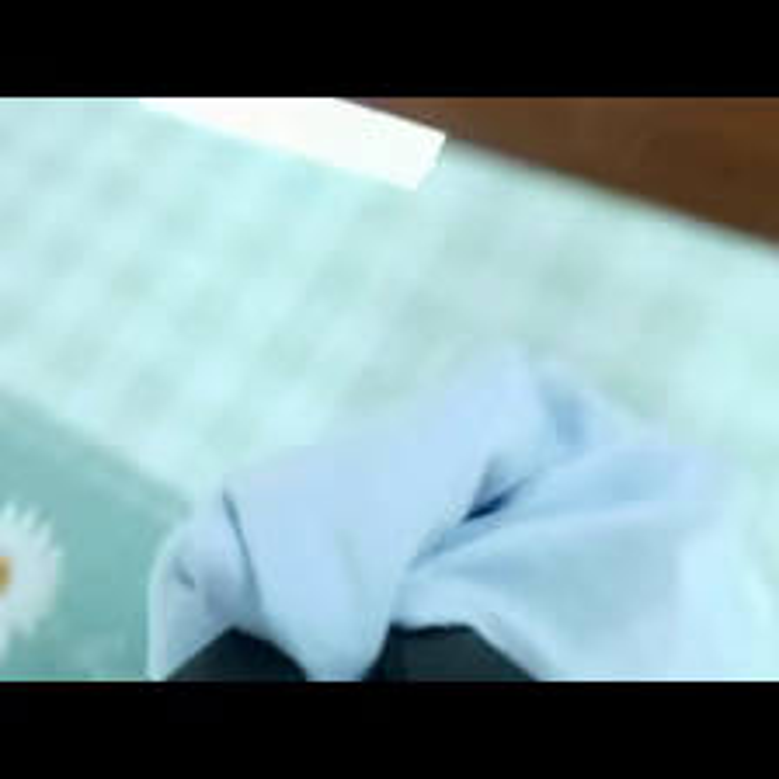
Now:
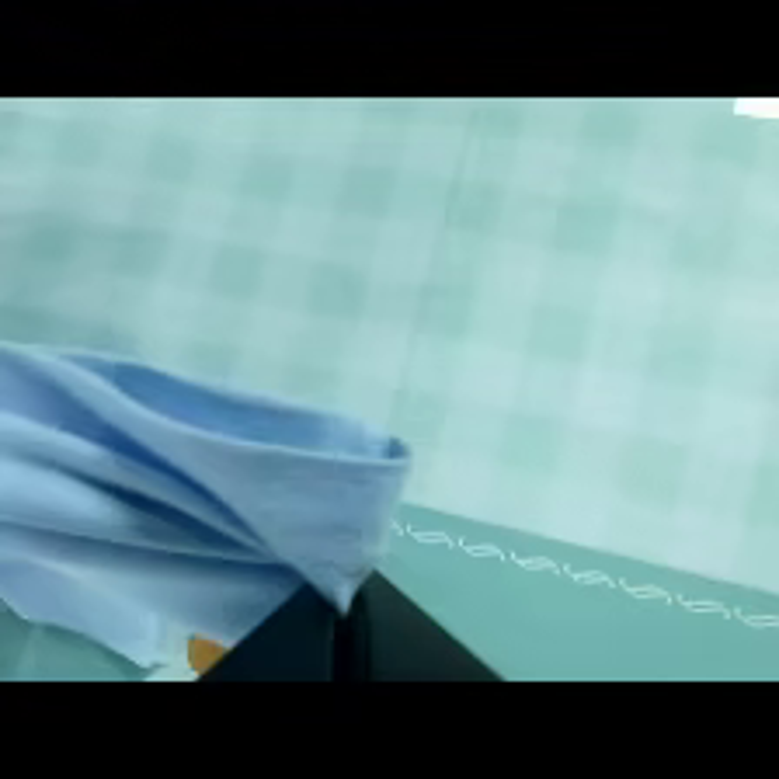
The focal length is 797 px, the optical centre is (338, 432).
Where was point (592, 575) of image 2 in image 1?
out of view
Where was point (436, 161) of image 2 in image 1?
[732, 413]
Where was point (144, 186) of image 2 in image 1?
[410, 339]
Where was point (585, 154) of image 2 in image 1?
out of view
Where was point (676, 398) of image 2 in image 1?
out of view
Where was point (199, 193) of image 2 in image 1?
[465, 364]
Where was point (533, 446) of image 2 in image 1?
out of view
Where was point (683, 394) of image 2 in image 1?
out of view
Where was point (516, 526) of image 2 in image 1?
out of view
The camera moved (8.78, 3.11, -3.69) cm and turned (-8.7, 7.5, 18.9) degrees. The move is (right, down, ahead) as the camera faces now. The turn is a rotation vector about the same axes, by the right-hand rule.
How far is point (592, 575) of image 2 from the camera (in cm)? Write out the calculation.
In image 1: out of view, so can't triangulate
Estimated depth ≈ 51.4 cm
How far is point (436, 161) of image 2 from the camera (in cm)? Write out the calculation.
In image 1: (732, 413)
Lens distortion: small
With the camera's turn undone = (732, 413) rotated by (8.7, -7.5, -18.9) degrees = (574, 189)
Shift in x = 574 - 436 = 138 px
Pixels from centre = 574 - 338 = 236 px
Depth = (focal length × move right - pixels from centre × move ahead) / shift = (797 × 8.78 - 236 × (-3.69)) / 138 = (6997.66 - (-870.84)) / 138 = 7868.5 / 138 = 57.0 cm
